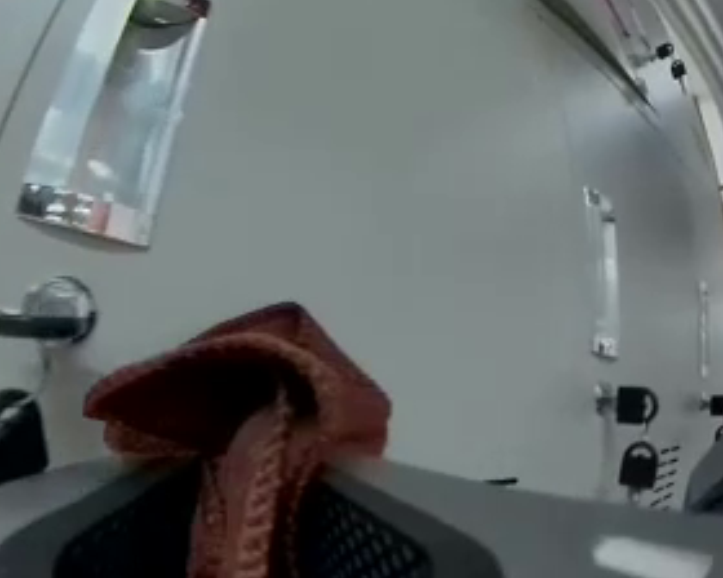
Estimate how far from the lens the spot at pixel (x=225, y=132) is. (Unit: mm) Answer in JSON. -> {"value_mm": 120}
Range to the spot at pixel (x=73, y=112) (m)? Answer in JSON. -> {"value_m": 0.088}
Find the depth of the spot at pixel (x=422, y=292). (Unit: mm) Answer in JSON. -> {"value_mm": 162}
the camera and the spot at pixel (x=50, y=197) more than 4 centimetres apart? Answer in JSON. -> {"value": true}
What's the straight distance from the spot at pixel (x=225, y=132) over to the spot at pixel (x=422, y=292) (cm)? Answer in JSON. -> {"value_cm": 9.7}
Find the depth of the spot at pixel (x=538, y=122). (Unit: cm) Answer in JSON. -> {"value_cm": 23.9}
